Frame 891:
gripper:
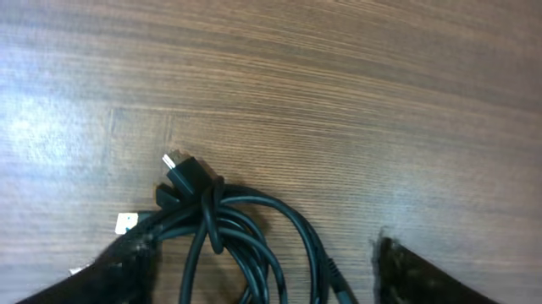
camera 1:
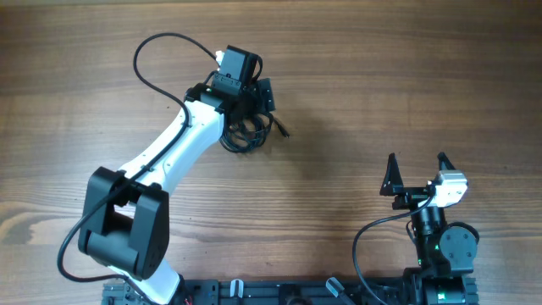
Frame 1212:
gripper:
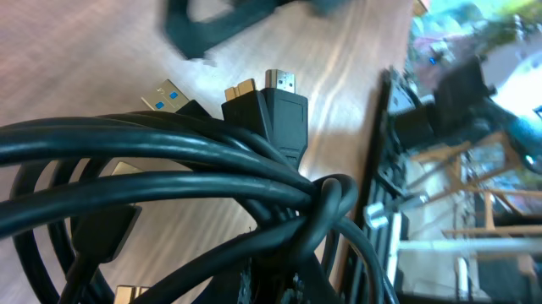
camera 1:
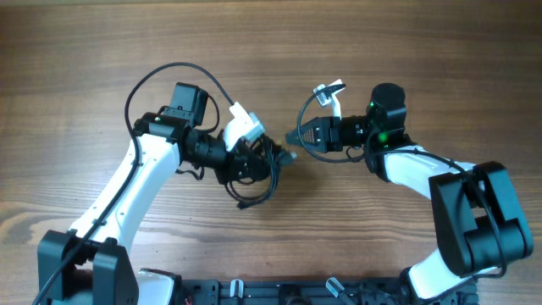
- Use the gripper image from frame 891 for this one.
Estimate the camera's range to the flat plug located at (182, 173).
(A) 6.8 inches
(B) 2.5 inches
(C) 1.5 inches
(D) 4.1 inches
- (A) 6.8 inches
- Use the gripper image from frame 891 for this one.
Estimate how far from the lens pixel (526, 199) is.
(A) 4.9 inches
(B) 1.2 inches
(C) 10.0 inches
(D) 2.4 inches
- (C) 10.0 inches
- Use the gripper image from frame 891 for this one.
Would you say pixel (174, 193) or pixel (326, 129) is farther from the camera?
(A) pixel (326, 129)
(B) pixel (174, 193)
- (A) pixel (326, 129)
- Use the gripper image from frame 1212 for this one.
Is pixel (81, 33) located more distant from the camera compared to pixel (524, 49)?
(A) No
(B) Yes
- (A) No
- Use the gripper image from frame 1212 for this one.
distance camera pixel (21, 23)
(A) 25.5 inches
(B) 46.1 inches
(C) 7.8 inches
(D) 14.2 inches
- (C) 7.8 inches
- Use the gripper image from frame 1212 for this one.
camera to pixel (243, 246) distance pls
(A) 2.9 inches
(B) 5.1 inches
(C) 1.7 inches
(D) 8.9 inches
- (A) 2.9 inches
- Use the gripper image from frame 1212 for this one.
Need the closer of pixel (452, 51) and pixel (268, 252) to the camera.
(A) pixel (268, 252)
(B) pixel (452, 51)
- (A) pixel (268, 252)
